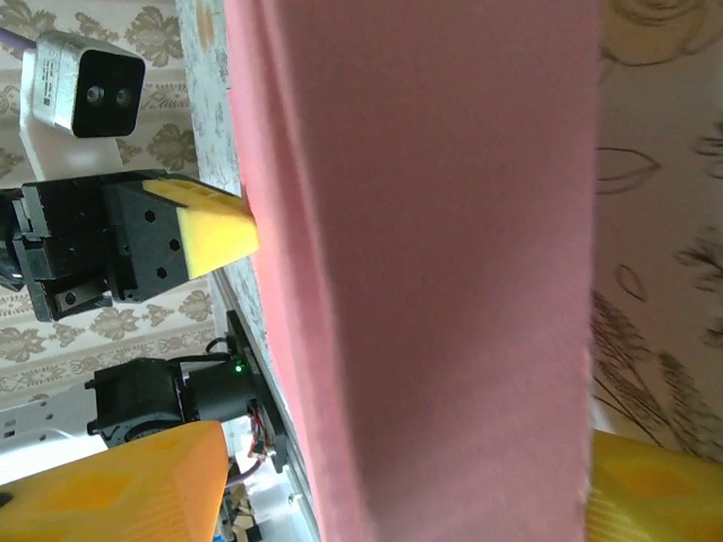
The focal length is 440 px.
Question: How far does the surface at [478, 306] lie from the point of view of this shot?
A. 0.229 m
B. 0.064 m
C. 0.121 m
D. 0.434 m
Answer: B

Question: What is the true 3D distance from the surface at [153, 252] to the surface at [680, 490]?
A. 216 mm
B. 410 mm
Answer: A

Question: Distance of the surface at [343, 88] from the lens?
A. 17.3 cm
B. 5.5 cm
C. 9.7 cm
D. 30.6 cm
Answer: B

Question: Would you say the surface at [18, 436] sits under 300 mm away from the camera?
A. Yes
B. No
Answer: B

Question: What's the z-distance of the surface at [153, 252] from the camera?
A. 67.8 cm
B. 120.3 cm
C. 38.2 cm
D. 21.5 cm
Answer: D

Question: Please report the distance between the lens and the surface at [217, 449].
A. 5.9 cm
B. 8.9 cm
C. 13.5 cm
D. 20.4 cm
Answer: B

